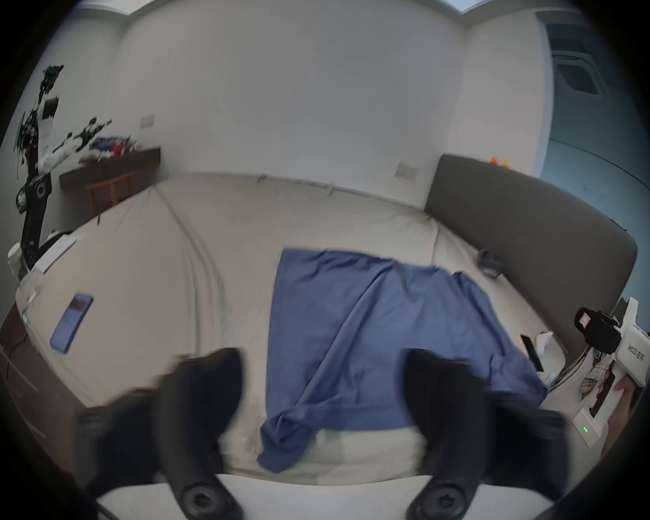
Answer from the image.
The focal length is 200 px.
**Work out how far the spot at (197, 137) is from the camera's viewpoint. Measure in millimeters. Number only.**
1127

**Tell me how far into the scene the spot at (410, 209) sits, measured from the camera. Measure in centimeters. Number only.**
135.6

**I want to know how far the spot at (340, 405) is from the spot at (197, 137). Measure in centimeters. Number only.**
175.8

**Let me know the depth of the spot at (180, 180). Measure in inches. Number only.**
41.7

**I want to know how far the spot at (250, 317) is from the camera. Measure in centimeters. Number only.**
34.6

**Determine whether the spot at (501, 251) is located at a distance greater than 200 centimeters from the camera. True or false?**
false

